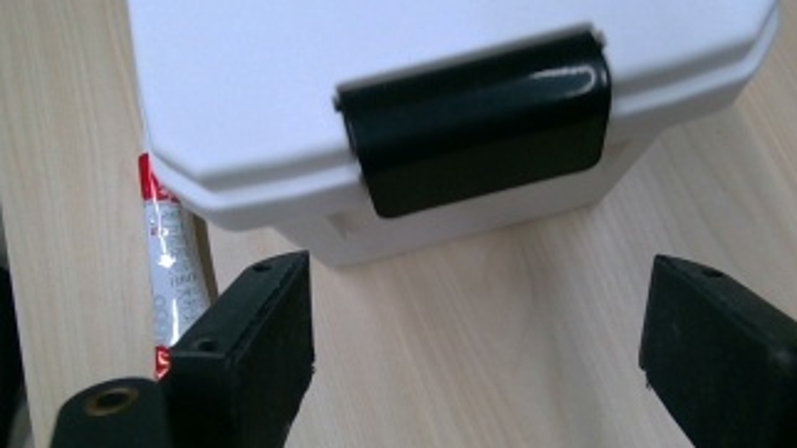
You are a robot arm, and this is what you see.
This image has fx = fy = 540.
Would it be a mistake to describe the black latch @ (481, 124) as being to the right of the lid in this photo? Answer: no
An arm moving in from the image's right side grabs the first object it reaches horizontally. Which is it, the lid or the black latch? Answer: the black latch
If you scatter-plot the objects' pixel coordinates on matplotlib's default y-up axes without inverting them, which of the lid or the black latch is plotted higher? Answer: the black latch
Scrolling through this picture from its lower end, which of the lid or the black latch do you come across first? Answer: the black latch
